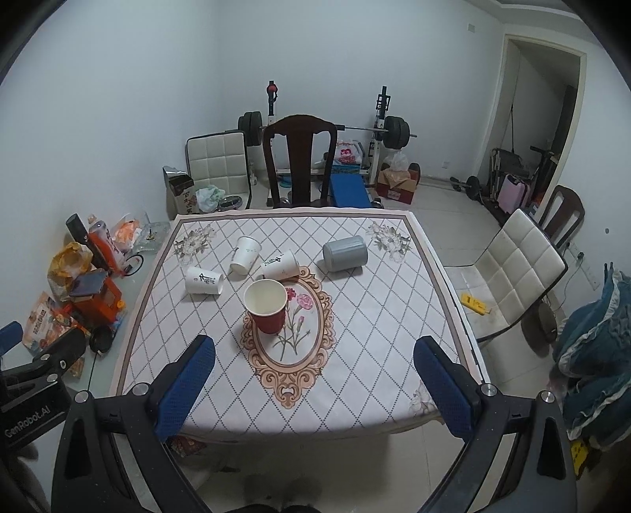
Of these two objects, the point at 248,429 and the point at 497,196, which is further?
the point at 497,196

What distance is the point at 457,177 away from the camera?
2.629 m

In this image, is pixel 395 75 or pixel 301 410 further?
pixel 395 75

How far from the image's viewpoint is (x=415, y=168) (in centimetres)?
229.4

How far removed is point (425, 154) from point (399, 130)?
82.0 centimetres

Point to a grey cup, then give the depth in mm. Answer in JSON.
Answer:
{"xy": [346, 254], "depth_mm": 618}

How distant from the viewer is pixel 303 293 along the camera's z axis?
61.5 centimetres

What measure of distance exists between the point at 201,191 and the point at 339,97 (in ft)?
5.163

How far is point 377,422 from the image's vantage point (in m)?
0.405

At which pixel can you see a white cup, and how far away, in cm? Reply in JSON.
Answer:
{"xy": [280, 265], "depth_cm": 60.0}

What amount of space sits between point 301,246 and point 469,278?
2.950ft

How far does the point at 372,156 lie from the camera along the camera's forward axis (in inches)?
86.85

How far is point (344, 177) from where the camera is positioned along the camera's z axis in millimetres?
2011

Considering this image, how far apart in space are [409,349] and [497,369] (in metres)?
1.137

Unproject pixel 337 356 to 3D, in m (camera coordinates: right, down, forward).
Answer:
(0.051, 0.192, 0.503)

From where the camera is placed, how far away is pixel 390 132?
72.93 inches

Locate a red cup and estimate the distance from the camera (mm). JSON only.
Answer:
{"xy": [267, 305], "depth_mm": 477}

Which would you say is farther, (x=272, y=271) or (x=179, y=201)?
(x=179, y=201)

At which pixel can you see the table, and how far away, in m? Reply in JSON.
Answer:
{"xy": [394, 245], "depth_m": 0.749}

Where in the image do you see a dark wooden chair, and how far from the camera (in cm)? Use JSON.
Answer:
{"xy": [299, 157], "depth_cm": 129.1}

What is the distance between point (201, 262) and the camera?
0.677 m

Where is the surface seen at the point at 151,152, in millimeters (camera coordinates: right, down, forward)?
(-805, -575, 907)
